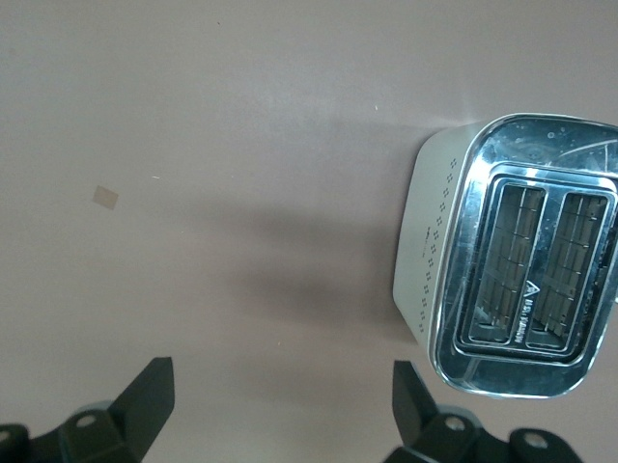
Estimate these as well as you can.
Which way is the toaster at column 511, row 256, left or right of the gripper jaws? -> Confirmed: right.
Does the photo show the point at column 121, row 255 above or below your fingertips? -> In the photo, the point at column 121, row 255 is above the fingertips.
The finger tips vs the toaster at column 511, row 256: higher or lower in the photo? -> In the photo, the finger tips appear lower than the toaster at column 511, row 256.
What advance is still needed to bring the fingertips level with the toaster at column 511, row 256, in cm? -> 17.3 centimeters along the approach axis.
